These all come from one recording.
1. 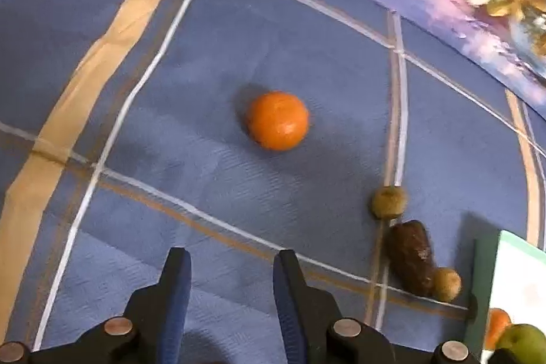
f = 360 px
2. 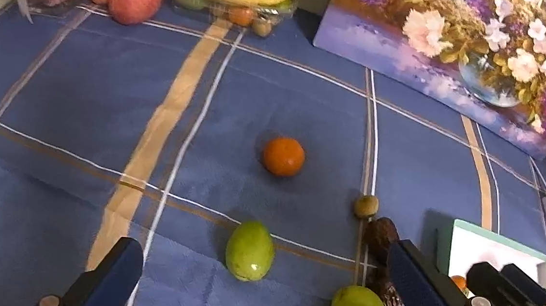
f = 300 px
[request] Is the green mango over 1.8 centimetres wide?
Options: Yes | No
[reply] Yes
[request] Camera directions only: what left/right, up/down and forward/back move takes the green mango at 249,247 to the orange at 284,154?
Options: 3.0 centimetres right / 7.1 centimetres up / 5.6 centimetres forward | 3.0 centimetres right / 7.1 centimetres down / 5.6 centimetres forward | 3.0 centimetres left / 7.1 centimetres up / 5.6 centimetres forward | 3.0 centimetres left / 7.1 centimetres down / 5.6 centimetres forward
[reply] 3.0 centimetres right / 7.1 centimetres up / 5.6 centimetres forward
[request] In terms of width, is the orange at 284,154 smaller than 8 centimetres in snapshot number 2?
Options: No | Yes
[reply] Yes
